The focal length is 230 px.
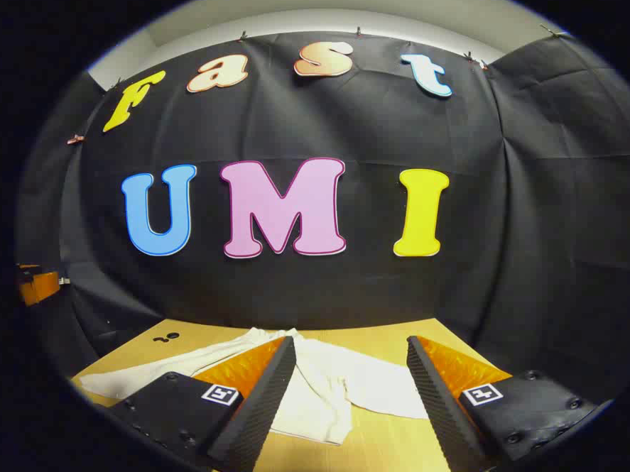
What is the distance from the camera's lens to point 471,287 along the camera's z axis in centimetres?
70.9

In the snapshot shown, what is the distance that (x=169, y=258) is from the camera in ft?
2.168

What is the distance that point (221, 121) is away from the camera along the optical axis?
591 millimetres

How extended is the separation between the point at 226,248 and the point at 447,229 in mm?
718

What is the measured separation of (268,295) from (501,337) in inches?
35.06

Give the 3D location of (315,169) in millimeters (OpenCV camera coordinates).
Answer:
(-1, -213, 627)

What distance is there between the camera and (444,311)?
745 millimetres

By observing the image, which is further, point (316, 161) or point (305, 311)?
point (305, 311)

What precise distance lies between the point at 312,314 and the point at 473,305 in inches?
24.43

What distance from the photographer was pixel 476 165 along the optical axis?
2.168ft

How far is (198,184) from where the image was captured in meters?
0.614

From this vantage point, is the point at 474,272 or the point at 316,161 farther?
the point at 474,272

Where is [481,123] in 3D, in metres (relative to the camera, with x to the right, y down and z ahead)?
(0.663, -0.543, 0.641)

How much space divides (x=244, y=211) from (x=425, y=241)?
22.50 inches

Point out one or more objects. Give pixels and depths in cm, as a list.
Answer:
- garment (322, 397): 37.6 cm

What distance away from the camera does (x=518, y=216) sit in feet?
2.009

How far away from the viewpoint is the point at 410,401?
32.8 centimetres

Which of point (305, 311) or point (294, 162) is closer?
point (294, 162)
